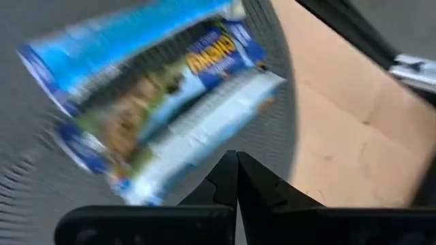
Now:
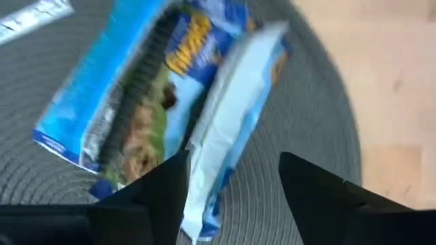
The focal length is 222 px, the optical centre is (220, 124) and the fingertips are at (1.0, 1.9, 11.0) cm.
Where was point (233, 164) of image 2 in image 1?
[196, 161]
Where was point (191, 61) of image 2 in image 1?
[206, 66]
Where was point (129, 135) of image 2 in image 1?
[123, 98]
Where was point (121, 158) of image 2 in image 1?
[102, 114]
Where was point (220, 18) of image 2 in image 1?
[242, 47]
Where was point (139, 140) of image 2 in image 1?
[131, 107]
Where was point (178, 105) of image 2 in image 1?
[180, 94]
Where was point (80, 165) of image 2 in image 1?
[59, 101]
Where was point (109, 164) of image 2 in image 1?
[85, 113]
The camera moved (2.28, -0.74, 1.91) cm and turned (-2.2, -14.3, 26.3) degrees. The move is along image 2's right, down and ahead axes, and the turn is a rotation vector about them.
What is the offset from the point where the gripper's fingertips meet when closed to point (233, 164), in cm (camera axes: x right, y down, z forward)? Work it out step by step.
Same point in image 1: (196, 161)
Lens distortion: small
Without the rotation = (196, 161) rotated by (2.2, 14.3, -26.3) degrees = (267, 147)
Shift in x = 267 − 233 = 34 px
Pixels from centre = 267 − 220 = 47 px
Depth = (focal length × move right − pixels from centre × move ahead) / shift = (222 × 2.28 − 47 × 1.91) / 34 = (506.16 − 89.77) / 34 = 416.39 / 34 = 12.2 cm
Right of the camera = (x − centre x) × depth / focal length = (233 − 220) × 12.2 / 222 = 0.7 cm
Down from the camera = (y − centre y) × depth / focal length = (164 − 124) × 12.2 / 222 = 2.2 cm
From the fingertips = (right, down, depth) − fingertips = (0.7, 2.2, 12.2) − (1.0, 1.9, 11.0) = (-0.3, 0.3, 1.2) cm
Would the fingertips close on that exact spot? maybe
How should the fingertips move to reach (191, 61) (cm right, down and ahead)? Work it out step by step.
Same point in image 1: (206, 66)
Lens distortion: small
Without the rotation = (206, 66) rotated by (2.2, 14.3, -26.3) degrees = (233, 57)
Shift in x = 233 − 191 = 42 px
Pixels from centre = 233 − 220 = 13 px
Depth = (focal length × move right − pixels from centre × move ahead) / shift = (222 × 2.28 − 13 × 1.91) / 42 = (506.16 − 24.83) / 42 = 481.33 / 42 = 11.5 cm
Right of the camera = (x − centre x) × depth / focal length = (191 − 220) × 11.5 / 222 = -1.5 cm
Down from the camera = (y − centre y) × depth / focal length = (61 − 124) × 11.5 / 222 = -3.3 cm
From the fingertips = (right, down, depth) − fingertips = (-1.5, -3.3, 11.5) − (1.0, 1.9, 11.0) = (-2.5, -5.2, 0.5) cm
Would the fingertips close on that exact spot? no
